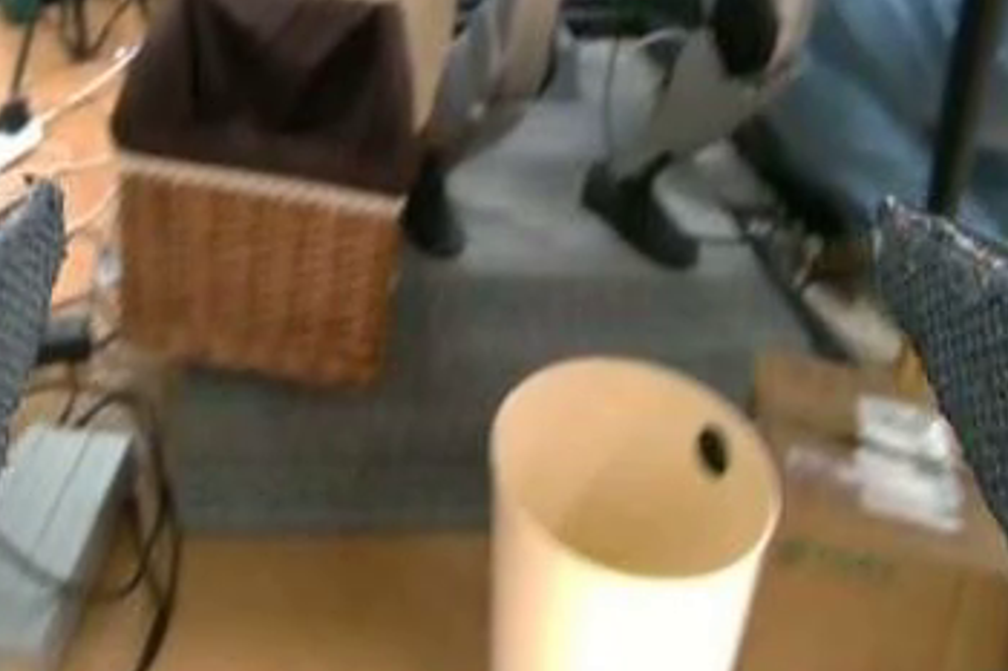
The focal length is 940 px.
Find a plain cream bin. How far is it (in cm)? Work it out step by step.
Location: (620, 583)
Edges: (491, 590), (756, 590)
Size in the image = 756 − 491 = 265 px
Physical size ≈ 20.6 cm
Distance = focal length × physical size / size in the image = 940 × 20.6 / 265 = 73.1 cm
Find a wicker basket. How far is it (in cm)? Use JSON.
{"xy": [266, 223], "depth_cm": 100.3}
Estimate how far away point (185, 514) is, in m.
1.057
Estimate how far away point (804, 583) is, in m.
0.807
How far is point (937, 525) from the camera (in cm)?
79.6
